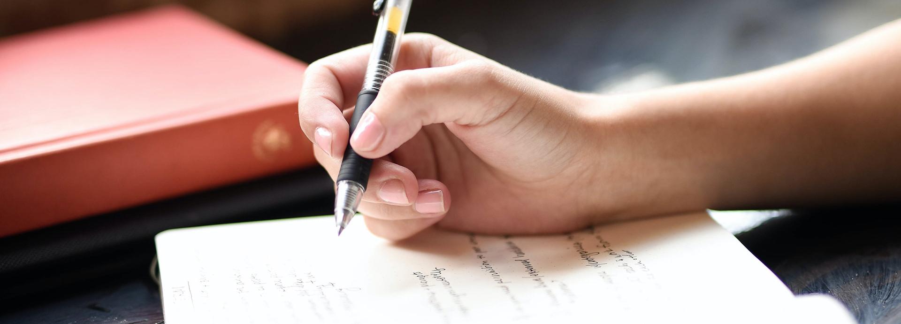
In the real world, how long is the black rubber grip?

36 mm

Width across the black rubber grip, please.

11 mm

